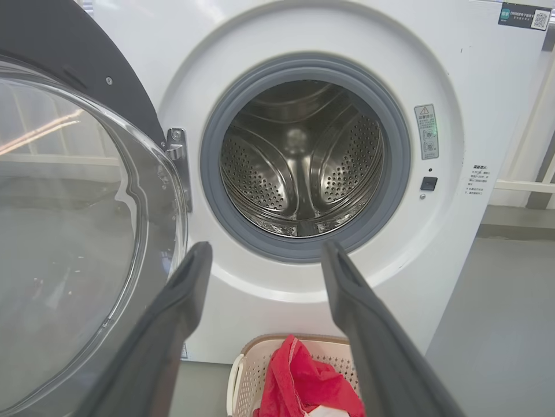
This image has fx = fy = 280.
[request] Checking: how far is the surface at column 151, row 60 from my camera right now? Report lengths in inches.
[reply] 15.4 in or so.
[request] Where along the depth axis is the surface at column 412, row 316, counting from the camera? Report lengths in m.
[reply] 0.518 m or so.
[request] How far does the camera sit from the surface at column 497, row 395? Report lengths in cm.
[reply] Around 63.1 cm.
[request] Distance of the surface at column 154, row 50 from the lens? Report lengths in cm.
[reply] Depth: 38.7 cm.
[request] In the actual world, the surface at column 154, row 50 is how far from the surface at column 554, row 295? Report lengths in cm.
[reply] Looks like 147.2 cm.
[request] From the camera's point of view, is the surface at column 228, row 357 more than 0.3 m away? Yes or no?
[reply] Yes.
